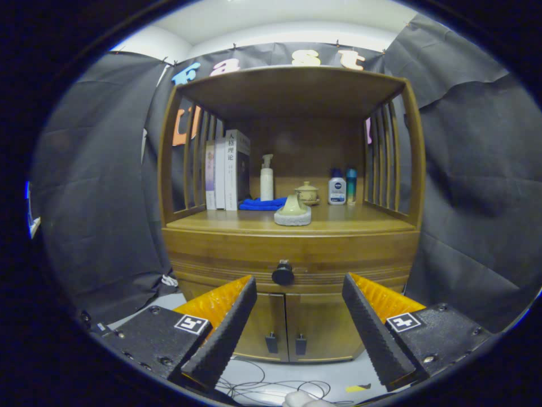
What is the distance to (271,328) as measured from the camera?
1.159 feet

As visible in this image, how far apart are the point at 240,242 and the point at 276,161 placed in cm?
41.7

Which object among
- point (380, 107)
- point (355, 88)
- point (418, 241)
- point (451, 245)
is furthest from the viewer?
point (451, 245)

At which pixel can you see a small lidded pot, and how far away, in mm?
(306, 192), 567 mm

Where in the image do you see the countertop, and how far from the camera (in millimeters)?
(362, 221), 357 millimeters

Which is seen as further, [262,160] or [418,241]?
[262,160]

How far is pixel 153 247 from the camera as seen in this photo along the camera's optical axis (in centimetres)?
108.5

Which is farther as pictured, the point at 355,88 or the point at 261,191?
the point at 261,191

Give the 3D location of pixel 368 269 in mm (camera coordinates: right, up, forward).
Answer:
(184, -147, 291)

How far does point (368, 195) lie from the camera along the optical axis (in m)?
0.57

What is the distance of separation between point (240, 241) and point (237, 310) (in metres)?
0.23

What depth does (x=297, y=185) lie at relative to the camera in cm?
64.5

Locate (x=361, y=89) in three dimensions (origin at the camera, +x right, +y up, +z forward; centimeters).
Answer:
(20.9, 33.2, 32.3)

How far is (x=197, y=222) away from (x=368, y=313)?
1.258 feet

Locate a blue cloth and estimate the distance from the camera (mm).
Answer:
(262, 203), 525 mm

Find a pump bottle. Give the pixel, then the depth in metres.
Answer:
(267,178), 0.614 metres

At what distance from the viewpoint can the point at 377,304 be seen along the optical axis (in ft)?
0.27

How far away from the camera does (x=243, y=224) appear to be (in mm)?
370

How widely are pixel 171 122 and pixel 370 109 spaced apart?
1.891 feet

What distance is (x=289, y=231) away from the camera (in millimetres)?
318

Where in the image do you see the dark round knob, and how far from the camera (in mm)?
[282, 275], 280 mm

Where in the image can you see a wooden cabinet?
(293,249)

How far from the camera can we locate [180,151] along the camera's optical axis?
3.233 feet
